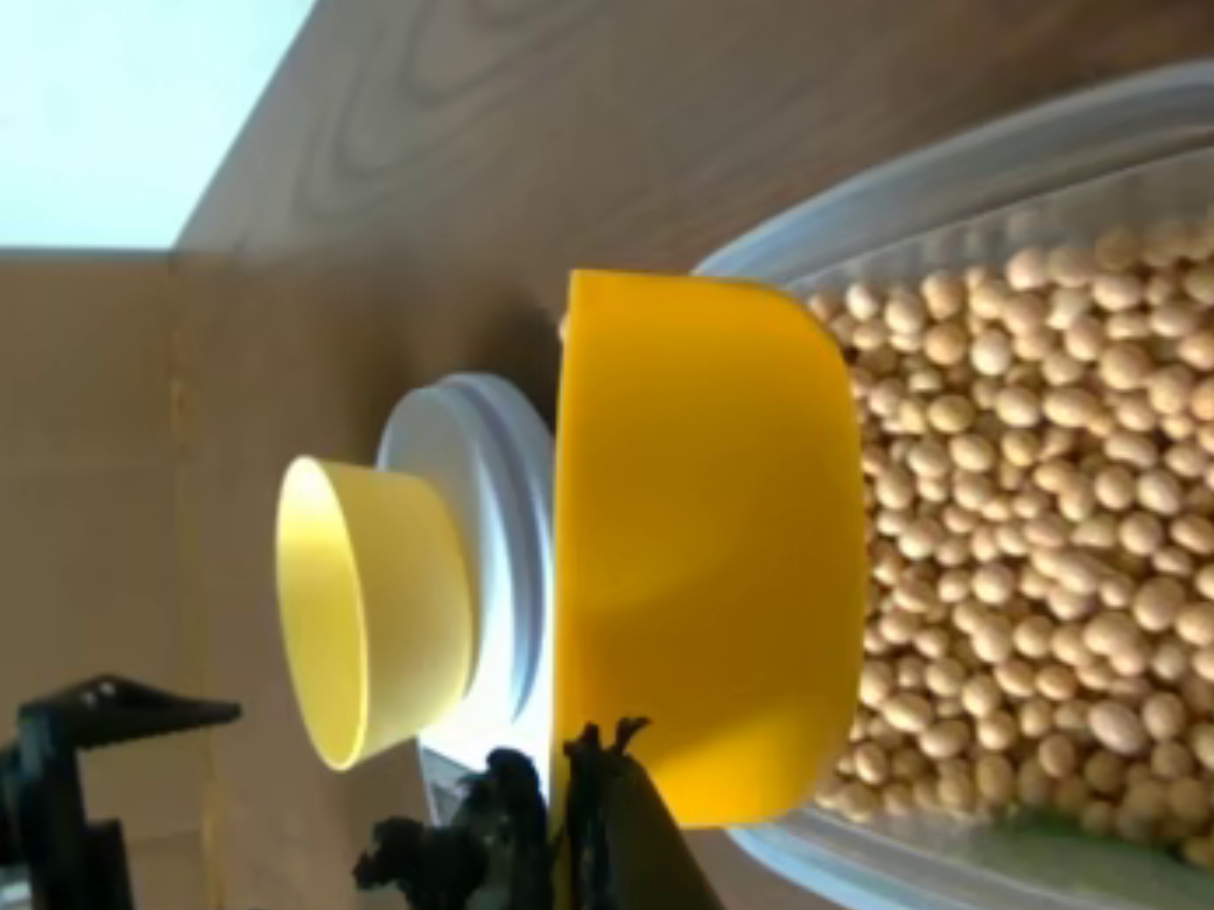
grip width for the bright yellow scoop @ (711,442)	3.2 cm.
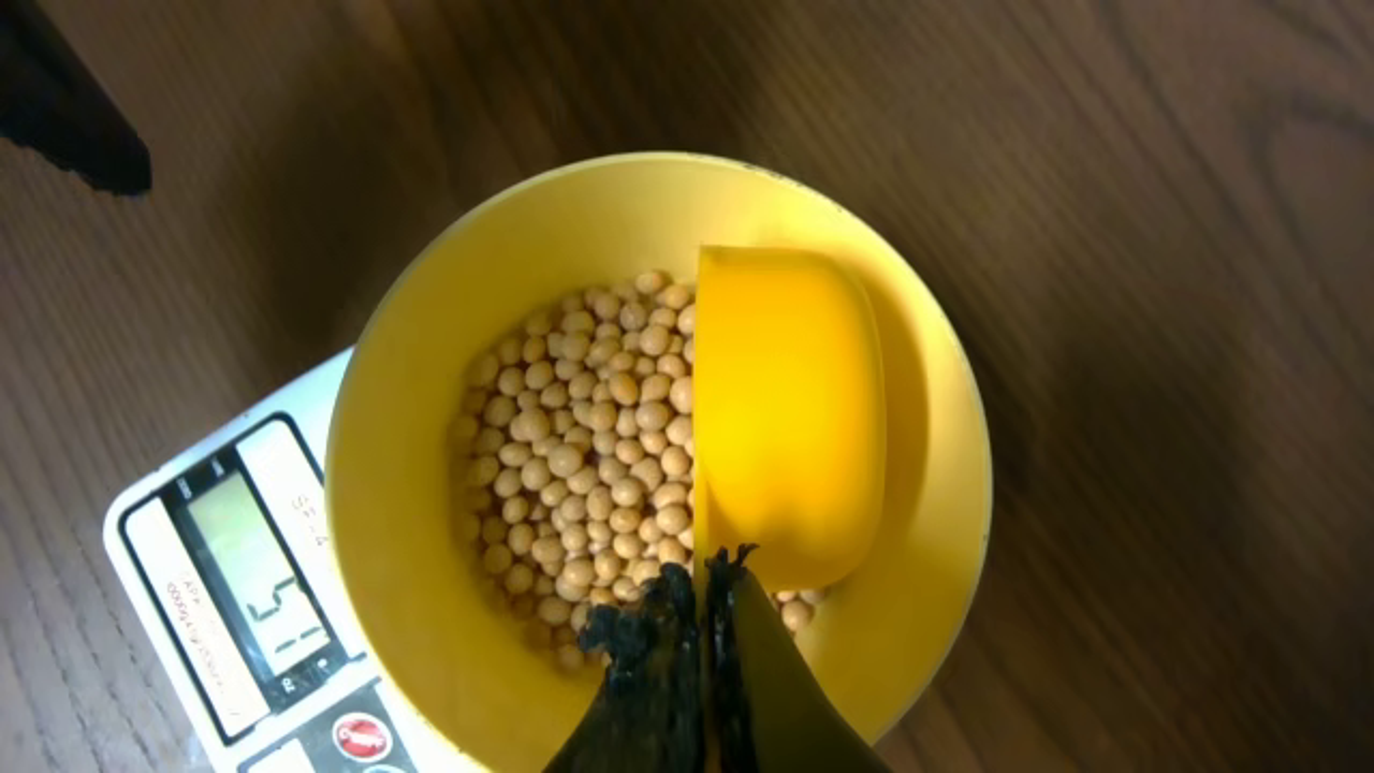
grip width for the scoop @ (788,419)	3.3 cm.
